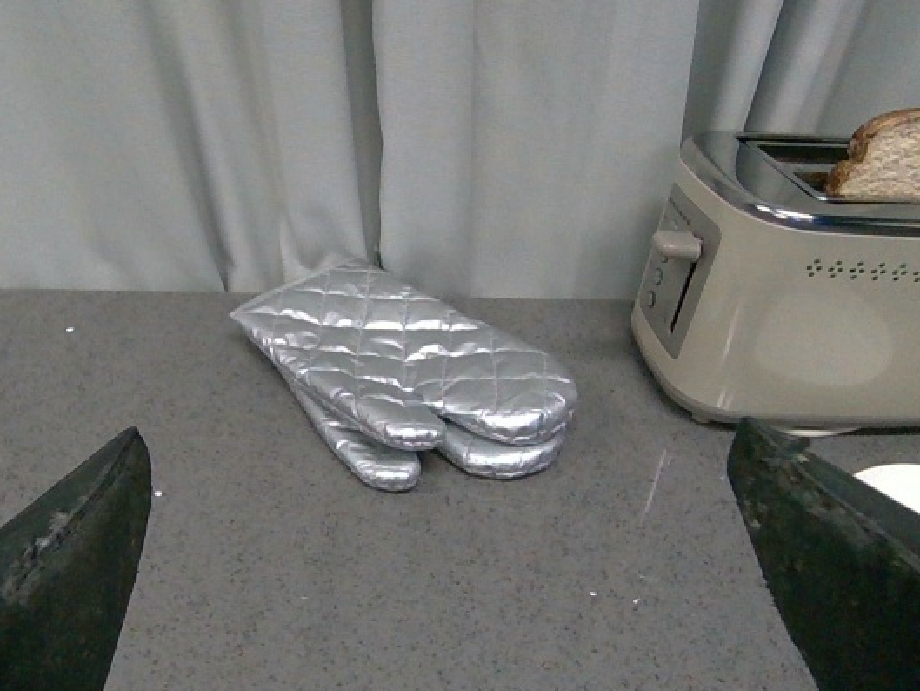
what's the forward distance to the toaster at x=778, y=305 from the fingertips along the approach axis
approximately 323 mm
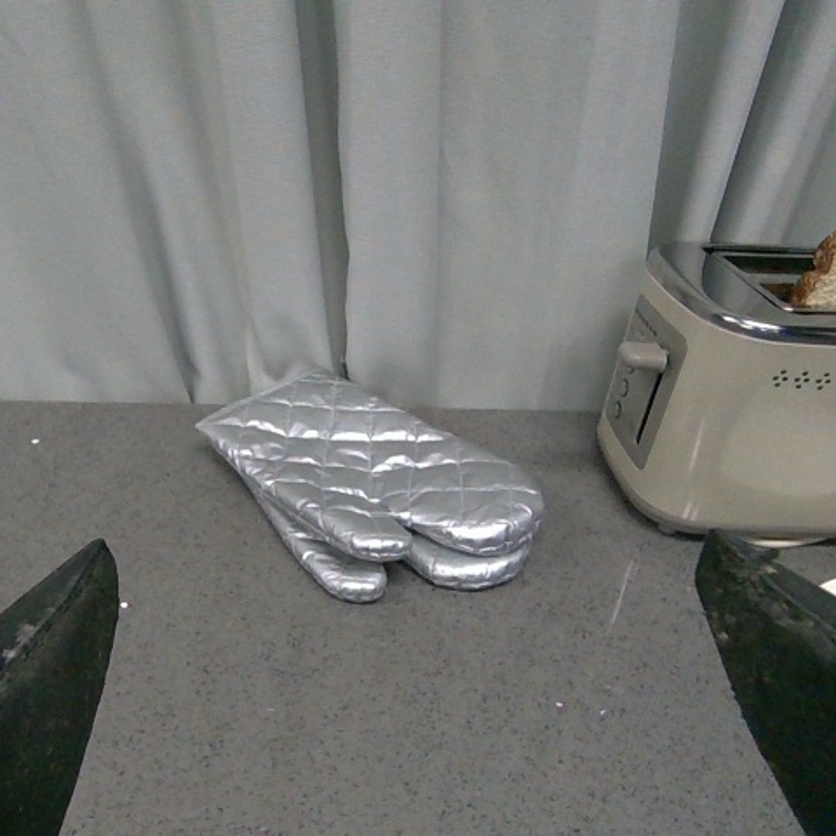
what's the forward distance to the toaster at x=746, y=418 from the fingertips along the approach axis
approximately 324 mm
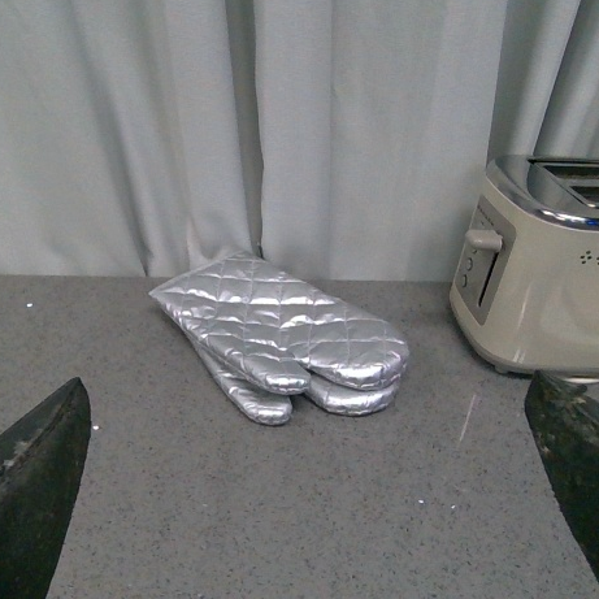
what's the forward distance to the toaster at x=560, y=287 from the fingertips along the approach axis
approximately 323 mm
